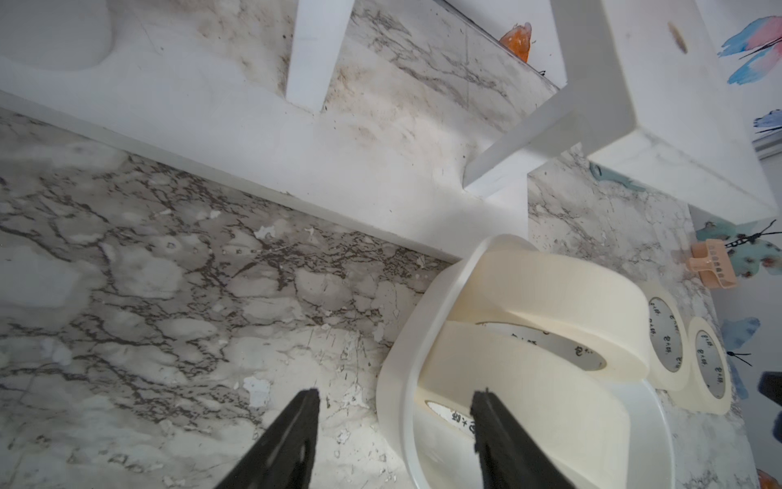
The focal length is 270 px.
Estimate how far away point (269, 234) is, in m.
0.184
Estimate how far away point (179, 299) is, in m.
0.154
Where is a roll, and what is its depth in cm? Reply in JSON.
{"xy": [707, 393], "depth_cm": 33.2}
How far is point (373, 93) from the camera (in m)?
0.232
